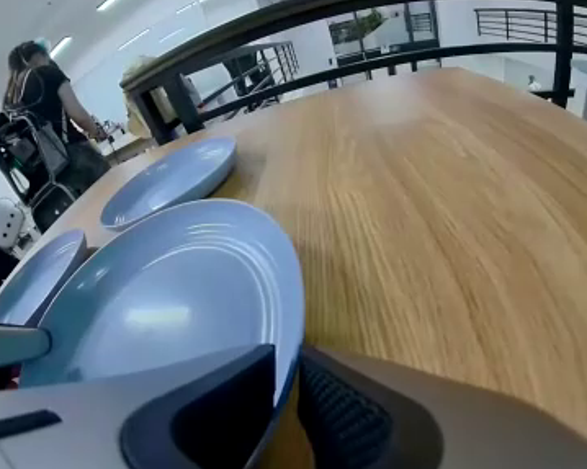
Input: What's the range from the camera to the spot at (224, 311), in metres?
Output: 0.158m
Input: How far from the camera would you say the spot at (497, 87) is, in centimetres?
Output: 34.0cm
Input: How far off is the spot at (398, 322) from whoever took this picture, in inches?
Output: 5.1in
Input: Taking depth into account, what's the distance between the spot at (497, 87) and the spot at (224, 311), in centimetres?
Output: 57.0cm
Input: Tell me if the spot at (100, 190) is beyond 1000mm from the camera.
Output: No
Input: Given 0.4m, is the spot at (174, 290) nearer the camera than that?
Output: Yes
